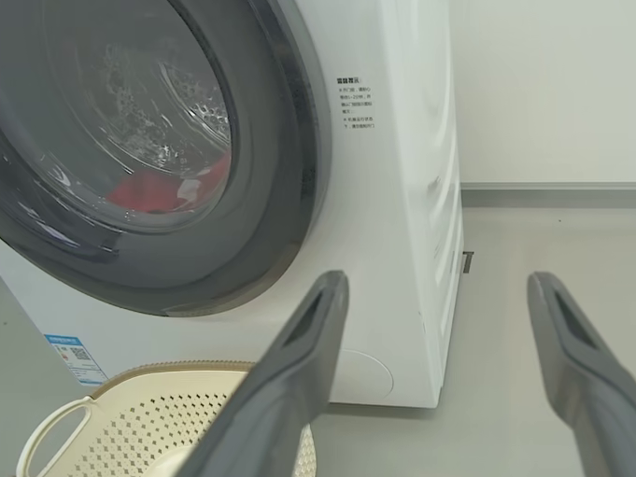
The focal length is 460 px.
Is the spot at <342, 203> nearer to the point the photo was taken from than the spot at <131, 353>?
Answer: Yes.
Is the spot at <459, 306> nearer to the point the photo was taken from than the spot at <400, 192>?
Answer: No.
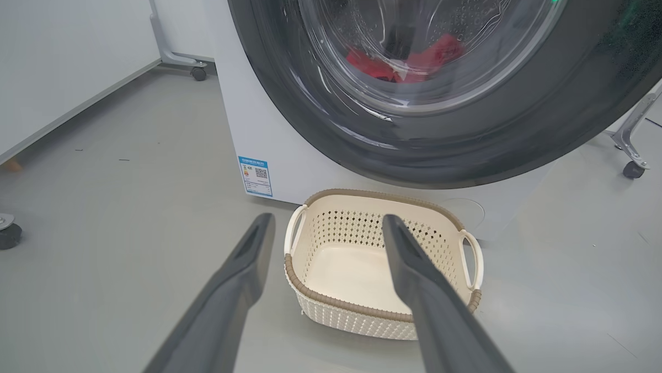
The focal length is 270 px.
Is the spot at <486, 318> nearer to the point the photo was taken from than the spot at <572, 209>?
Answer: Yes.
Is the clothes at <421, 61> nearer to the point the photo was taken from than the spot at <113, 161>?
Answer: Yes.
